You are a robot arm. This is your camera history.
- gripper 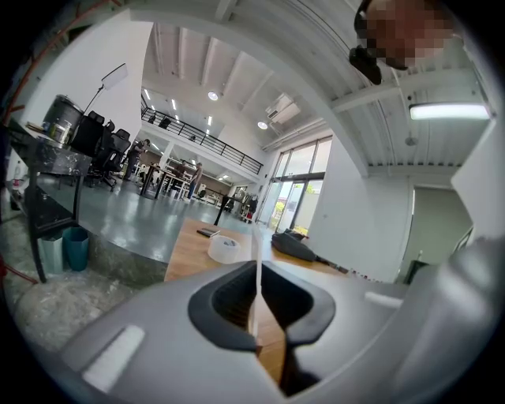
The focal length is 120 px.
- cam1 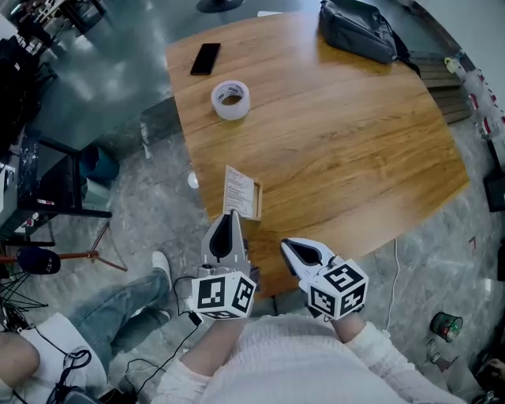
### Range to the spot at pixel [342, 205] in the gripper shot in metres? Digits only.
2.73

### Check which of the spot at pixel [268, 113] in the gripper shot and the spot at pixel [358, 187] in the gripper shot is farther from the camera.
spot at pixel [268, 113] in the gripper shot

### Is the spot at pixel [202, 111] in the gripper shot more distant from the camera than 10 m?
No

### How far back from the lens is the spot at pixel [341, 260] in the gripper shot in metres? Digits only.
2.28

